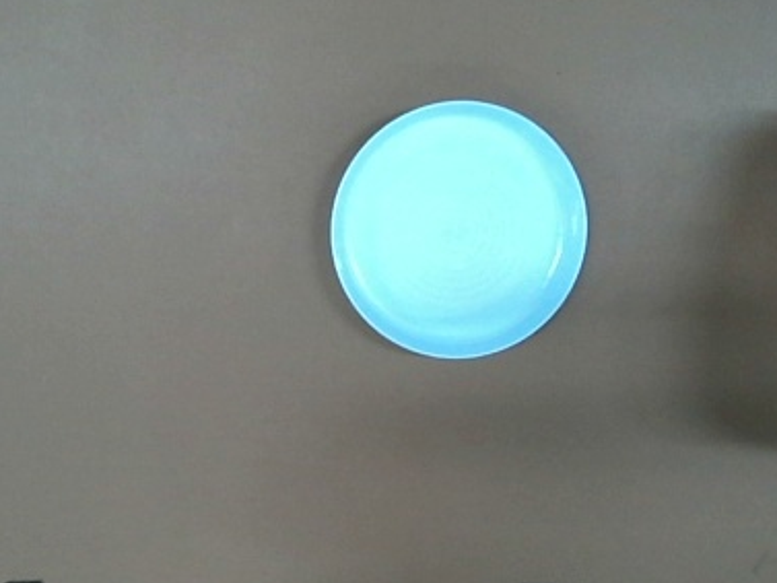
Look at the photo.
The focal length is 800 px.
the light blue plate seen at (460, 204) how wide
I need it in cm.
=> 18.4 cm
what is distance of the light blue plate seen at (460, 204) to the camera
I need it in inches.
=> 23.1 in
